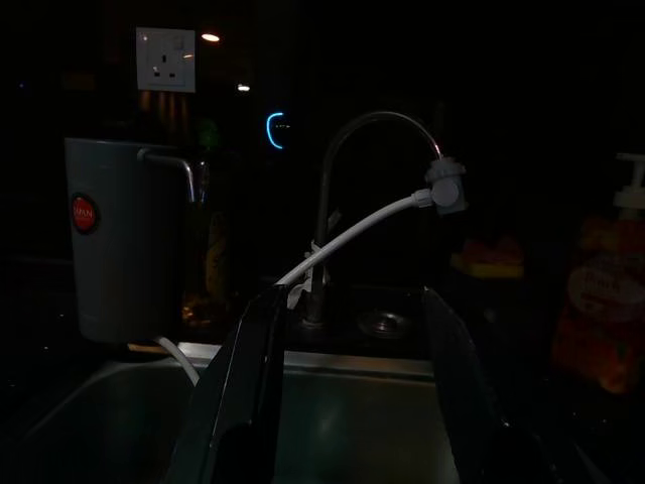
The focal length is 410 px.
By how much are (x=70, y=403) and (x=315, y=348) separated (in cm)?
27.8

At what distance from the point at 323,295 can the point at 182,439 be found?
47.5cm

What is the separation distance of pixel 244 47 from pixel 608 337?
570 millimetres

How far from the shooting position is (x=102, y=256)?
45.9cm

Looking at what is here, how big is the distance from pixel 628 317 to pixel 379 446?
0.32 meters

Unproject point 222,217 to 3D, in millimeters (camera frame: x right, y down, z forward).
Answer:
(-132, -20, 537)

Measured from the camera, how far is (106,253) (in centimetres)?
45.8

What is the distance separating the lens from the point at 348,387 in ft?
1.64

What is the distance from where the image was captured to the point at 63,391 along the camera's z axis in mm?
428

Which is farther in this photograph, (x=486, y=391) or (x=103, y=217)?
(x=103, y=217)

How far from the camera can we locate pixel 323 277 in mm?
524

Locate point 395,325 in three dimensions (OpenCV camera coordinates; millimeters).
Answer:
(103, 131, 580)

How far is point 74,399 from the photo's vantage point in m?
0.43

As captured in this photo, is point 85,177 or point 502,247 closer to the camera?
point 85,177

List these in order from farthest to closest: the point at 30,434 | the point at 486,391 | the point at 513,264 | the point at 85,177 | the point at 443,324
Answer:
the point at 513,264
the point at 85,177
the point at 30,434
the point at 443,324
the point at 486,391

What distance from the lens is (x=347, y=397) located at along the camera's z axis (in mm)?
499

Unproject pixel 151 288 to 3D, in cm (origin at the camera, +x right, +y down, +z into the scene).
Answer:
(-20.7, 6.8, 49.4)

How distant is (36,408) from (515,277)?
55.1 cm

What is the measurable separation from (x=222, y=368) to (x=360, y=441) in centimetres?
49.2

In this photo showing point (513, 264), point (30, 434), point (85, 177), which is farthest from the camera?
point (513, 264)

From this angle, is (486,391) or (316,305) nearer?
(486,391)

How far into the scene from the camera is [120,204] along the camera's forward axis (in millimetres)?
448

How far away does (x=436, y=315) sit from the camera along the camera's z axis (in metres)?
0.10
